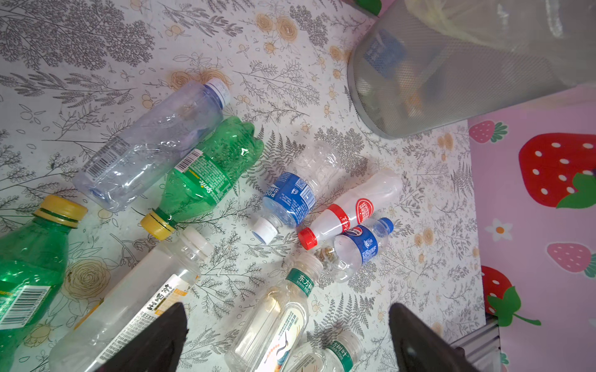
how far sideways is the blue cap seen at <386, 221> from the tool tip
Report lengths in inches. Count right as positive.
7.1

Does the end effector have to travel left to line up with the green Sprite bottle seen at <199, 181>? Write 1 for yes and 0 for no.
1

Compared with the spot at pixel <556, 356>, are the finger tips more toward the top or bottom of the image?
top

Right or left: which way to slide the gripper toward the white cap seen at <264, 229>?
left

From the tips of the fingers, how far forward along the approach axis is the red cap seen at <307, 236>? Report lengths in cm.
19.7

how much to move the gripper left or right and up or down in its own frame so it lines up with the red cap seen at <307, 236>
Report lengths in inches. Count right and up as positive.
(1.2, -4.3)

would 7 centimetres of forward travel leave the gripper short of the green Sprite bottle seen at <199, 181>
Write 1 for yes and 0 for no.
1

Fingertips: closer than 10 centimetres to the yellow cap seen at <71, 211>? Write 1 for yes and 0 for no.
0

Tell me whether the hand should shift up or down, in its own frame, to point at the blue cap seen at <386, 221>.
down

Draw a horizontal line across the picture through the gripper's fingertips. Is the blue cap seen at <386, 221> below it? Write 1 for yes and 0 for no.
0

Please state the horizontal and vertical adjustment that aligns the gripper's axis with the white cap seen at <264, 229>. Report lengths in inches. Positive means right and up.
(-1.2, -2.7)

